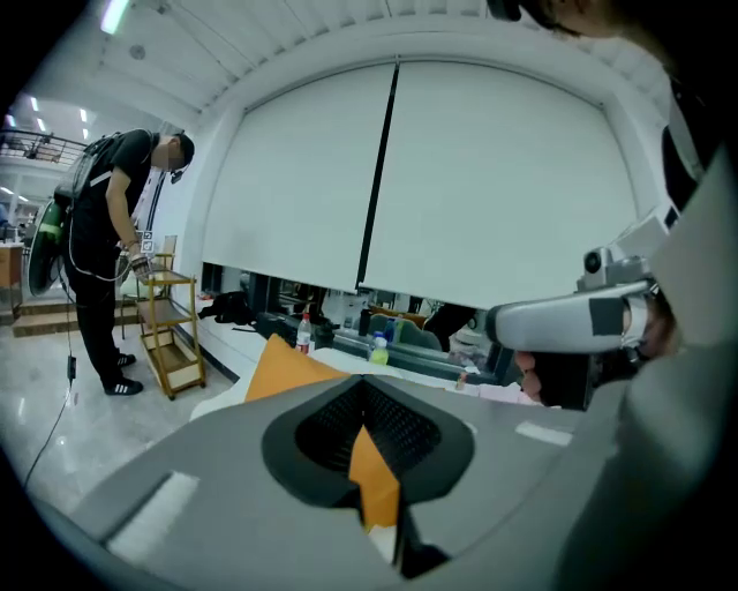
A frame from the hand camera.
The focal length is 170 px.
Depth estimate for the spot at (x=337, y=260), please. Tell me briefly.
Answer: From where the picture was taken, the spot at (x=337, y=260) is about 89.0cm away.
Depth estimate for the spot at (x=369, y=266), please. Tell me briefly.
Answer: From where the picture was taken, the spot at (x=369, y=266) is about 84.5cm away.
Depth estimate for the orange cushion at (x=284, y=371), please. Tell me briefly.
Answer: From where the picture was taken, the orange cushion at (x=284, y=371) is about 43.0cm away.
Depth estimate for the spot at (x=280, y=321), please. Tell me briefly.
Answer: From where the picture was taken, the spot at (x=280, y=321) is about 108.2cm away.
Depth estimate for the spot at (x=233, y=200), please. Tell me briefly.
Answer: From where the picture was taken, the spot at (x=233, y=200) is about 118.9cm away.
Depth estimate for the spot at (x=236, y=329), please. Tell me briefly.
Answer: From where the picture was taken, the spot at (x=236, y=329) is about 98.3cm away.
